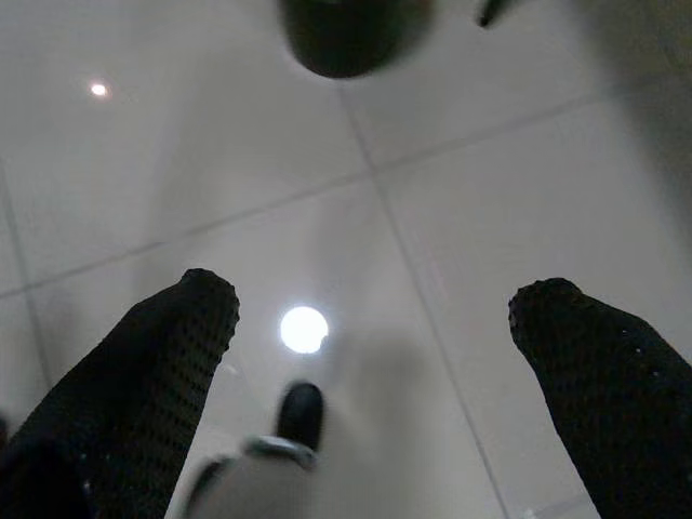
From where the camera sits, does the spot at (333, 118) lie nearer than the spot at (143, 431)? (Y/N)
Answer:
N
How far away does the spot at (45, 292) sit from the point where this was shot?
Answer:
623 mm, roughly.
How much distance separates the camera from the spot at (425, 257)?
Answer:
Roughly 637 mm from the viewpoint.
Give me the range from the camera to the spot at (561, 287).
Answer:
Maybe 93 mm.
I'm checking: the spot at (383, 281) further than 1000 mm from the camera? (Y/N)
Answer:
N
Could you estimate how far the spot at (347, 119) is from the camera?
Answer:
It's roughly 682 mm from the lens.
